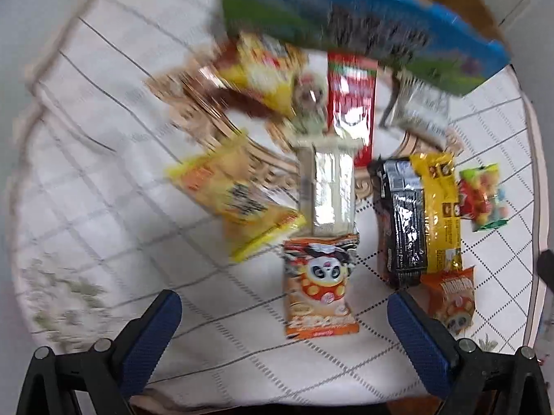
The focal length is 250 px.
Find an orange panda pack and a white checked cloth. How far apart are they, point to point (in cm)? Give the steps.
Orange panda pack: pixel (318, 264), depth ≈ 21.9 cm
White checked cloth: pixel (104, 234), depth ≈ 20.2 cm
Offset in the image plane ≈ 20.4 cm
Depth offset = 21.9 - 20.2 = 1.7 cm
Straight-line distance = sqrt(offset in the image plane^2 + depth offset^2) = sqrt(20.4^2 + 1.7^2) = 20.5 cm
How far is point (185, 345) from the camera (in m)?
0.20
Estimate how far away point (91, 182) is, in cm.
19.3
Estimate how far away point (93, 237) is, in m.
0.20
